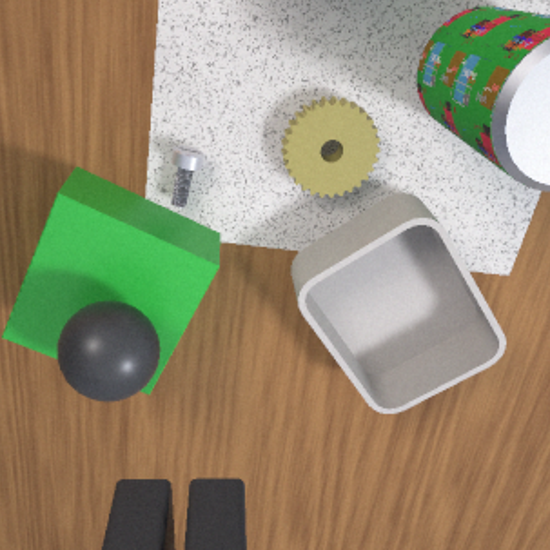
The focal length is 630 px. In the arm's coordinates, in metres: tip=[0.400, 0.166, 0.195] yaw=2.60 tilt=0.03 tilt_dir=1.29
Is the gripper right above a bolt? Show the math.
Bolt: at (184, 175)
Going straight down, the gripper lands at: (208, 153)
Gap right in the image ≈ -0.015 m
Gap up in the image ≈ -0.009 m
Image right, in the arm's axes = (cos(yaw), sin(yaw)) = (cos(2.60), sin(2.60)) = (-0.857, 0.516)
Image up, in the arm's axes = (-sin(yaw), cos(yaw)) = (-0.516, -0.857)
Move = gap right × image right + gap up × image up = -0.015 × (-0.857, 0.516) + (-0.009) × (-0.516, -0.857) = (0.017, 0.000) m
Goal = tip + move = (0.400, 0.166) + (0.017, 0.000) = (0.417, 0.166) m
Distance to move = √(0.017² + 0.000²) = 0.017 m
Lined up (within 0.02 m)? 0.017 < 0.02, so yes
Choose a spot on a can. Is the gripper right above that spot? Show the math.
Can: at (540, 93)
Going straight down, the gripper lands at: (208, 153)
Gap right in the image ≈ 0.134 m
Gap up in the image ≈ 0.057 m
Image right, in the arm's axes = (cos(yaw), sin(yaw)) = (cos(2.60), sin(2.60)) = (-0.857, 0.516)
Image up, in the arm's axes = (-sin(yaw), cos(yaw)) = (-0.516, -0.857)
Move = gap right × image right + gap up × image up = 0.134 × (-0.857, 0.516) + 0.057 × (-0.516, -0.857) = (-0.144, 0.020) m
Goal = tip + move = (0.400, 0.166) + (-0.144, 0.020) = (0.256, 0.186) m
Distance to move = √((-0.144)² + 0.020²) = 0.145 m
Lined up (within 0.02 m)? 0.145 ≥ 0.02, so no
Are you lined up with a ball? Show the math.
Ball: at (108, 351)
Going straight down, the gripper lands at: (208, 153)
Gap right in the image ≈ -0.051 m
Gap up in the image ≈ -0.074 m
Image right, in the arm's axes = (cos(yaw), sin(yaw)) = (cos(2.60), sin(2.60)) = (-0.857, 0.516)
Image up, in the arm's axes = (-sin(yaw), cos(yaw)) = (-0.516, -0.857)
Move = gap right × image right + gap up × image up = -0.051 × (-0.857, 0.516) + (-0.074) × (-0.516, -0.857) = (0.082, 0.037) m
Goal = tip + move = (0.400, 0.166) + (0.082, 0.037) = (0.482, 0.203) m
Distance to move = √(0.082² + 0.037²) = 0.090 m
Lined up (within 0.02 m)? 0.090 ≥ 0.02, so no
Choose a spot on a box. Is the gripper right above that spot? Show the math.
Box: at (113, 264)
Going straight down, the gripper lands at: (208, 153)
Gap right in the image ≈ -0.054 m
Gap up in the image ≈ -0.049 m
Image right, in the arm's axes = (cos(yaw), sin(yaw)) = (cos(2.60), sin(2.60)) = (-0.857, 0.516)
Image up, in the arm's axes = (-sin(yaw), cos(yaw)) = (-0.516, -0.857)
Move = gap right × image right + gap up × image up = -0.054 × (-0.857, 0.516) + (-0.049) × (-0.516, -0.857) = (0.072, 0.014) m
Goal = tip + move = (0.400, 0.166) + (0.072, 0.014) = (0.472, 0.180) m
Distance to move = √(0.072² + 0.014²) = 0.073 m
Lined up (within 0.02 m)? 0.073 ≥ 0.02, so no
